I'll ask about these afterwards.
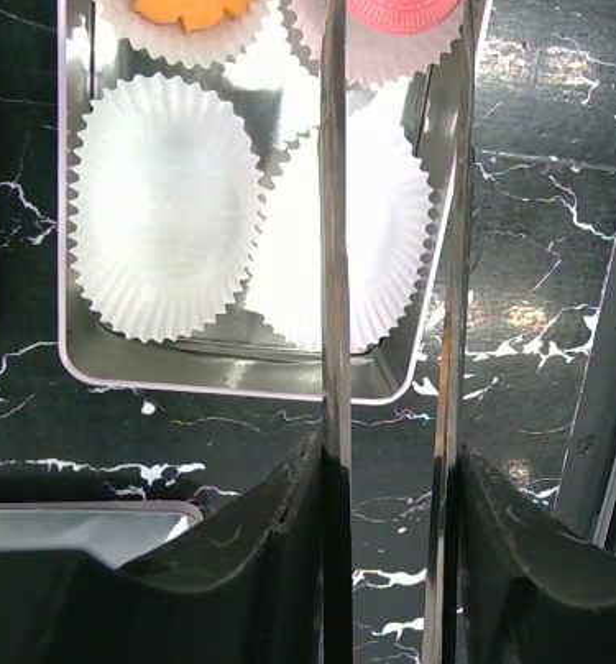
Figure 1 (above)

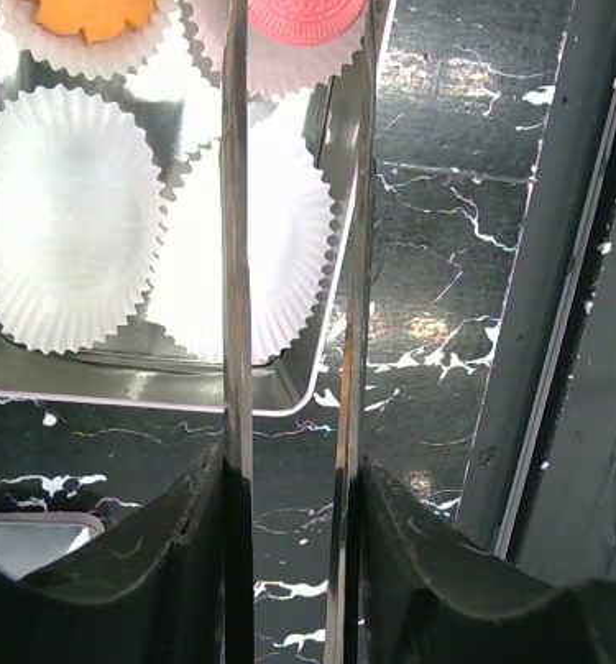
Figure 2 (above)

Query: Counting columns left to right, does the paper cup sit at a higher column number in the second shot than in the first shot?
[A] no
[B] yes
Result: [A]
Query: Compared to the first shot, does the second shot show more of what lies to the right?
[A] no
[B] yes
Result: [B]
